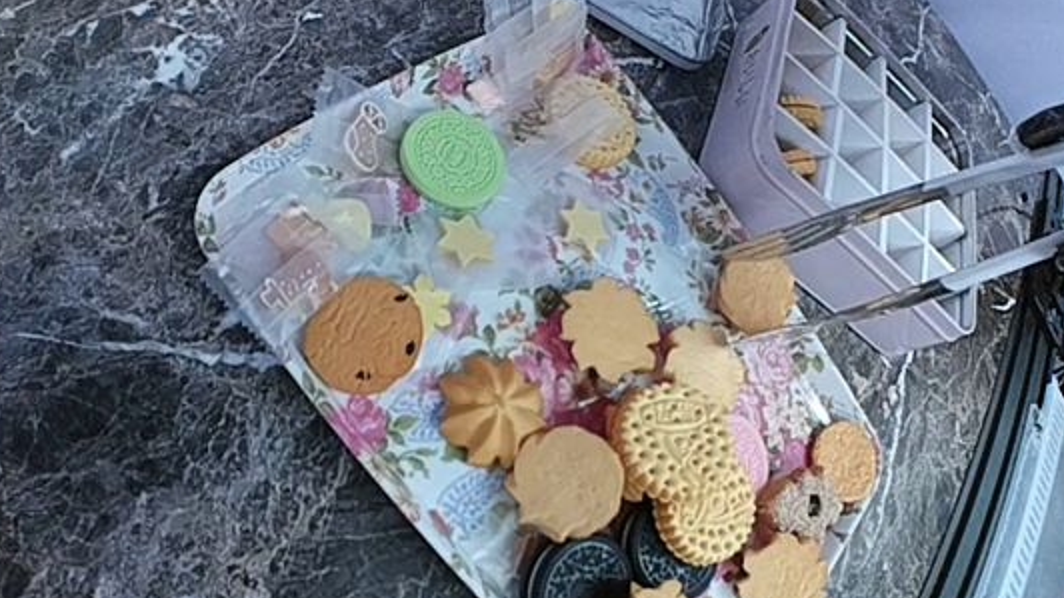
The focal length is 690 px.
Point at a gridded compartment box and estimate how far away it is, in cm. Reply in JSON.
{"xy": [881, 141], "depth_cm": 35.0}
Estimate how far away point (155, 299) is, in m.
0.214
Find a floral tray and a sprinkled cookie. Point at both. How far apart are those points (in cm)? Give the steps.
Floral tray: pixel (669, 221), depth ≈ 31.9 cm
Sprinkled cookie: pixel (361, 343), depth ≈ 23.3 cm
Gap across the image ≈ 14.0 cm
Depth gap = 31.9 - 23.3 = 8.6 cm
Distance = sqrt(gap across the image^2 + depth gap^2) = sqrt(14.0^2 + 8.6^2) = 16.4 cm
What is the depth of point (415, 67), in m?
0.260
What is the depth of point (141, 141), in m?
0.221
